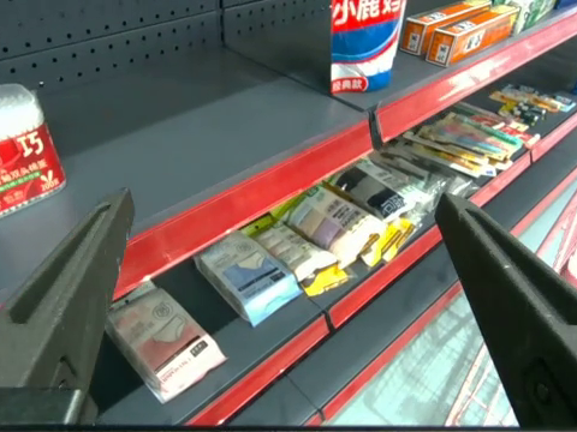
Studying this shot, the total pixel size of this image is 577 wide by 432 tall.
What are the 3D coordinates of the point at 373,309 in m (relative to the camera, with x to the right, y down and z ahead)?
(0.262, 0.292, 1.244)

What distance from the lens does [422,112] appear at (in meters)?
0.534

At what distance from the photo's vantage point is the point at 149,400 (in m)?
0.620

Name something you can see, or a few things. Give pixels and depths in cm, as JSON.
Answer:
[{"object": "shelf", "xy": [198, 132], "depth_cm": 43.4}]

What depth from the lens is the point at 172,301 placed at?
2.363 feet

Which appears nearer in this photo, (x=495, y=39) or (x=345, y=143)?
(x=345, y=143)

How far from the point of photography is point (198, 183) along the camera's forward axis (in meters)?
0.358

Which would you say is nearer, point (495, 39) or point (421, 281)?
point (495, 39)

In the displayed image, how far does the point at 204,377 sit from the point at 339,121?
0.474m

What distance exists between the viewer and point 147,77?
1.839 feet

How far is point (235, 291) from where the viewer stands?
0.734 meters

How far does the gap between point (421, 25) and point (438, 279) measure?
0.955m

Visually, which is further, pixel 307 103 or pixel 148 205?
pixel 307 103

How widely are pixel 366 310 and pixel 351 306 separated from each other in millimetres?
454

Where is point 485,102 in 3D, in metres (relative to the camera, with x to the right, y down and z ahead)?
(0.687, -0.398, 1.438)

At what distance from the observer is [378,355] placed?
115.0cm

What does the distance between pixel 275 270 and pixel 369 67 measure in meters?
0.426

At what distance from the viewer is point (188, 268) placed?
830mm
